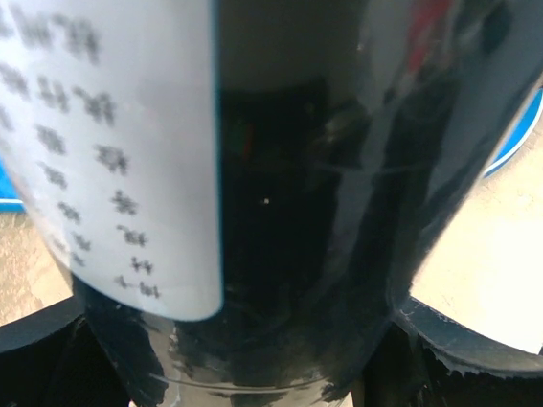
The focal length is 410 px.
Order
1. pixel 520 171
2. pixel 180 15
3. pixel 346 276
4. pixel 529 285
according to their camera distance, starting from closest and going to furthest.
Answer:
pixel 180 15 → pixel 346 276 → pixel 529 285 → pixel 520 171

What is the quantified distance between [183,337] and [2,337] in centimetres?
3.7

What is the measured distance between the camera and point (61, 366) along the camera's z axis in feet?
0.27

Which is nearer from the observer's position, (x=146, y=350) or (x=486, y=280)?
(x=146, y=350)

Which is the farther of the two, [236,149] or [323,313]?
[323,313]

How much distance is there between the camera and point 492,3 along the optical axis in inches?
1.60

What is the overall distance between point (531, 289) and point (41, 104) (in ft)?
1.12

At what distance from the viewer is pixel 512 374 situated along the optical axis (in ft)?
0.17

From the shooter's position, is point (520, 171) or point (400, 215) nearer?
point (400, 215)

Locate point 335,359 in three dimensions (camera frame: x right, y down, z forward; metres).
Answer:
(0.013, 0.031, 0.081)

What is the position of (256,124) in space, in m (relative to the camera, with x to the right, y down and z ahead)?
(-0.002, -0.009, 0.044)

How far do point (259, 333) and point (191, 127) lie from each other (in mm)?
38

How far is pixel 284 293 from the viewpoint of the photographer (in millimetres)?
61

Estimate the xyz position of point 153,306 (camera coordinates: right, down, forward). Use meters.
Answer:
(-0.019, 0.016, 0.065)

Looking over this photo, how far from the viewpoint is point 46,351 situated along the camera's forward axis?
77 mm

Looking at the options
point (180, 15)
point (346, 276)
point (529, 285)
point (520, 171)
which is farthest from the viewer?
point (520, 171)

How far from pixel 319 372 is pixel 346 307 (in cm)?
2.1

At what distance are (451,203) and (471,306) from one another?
27.8 centimetres

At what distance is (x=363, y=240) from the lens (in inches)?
2.29

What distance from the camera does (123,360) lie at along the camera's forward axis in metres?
0.09

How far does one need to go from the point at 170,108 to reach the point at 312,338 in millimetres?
47

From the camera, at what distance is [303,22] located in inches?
1.52

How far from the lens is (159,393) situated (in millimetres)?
89
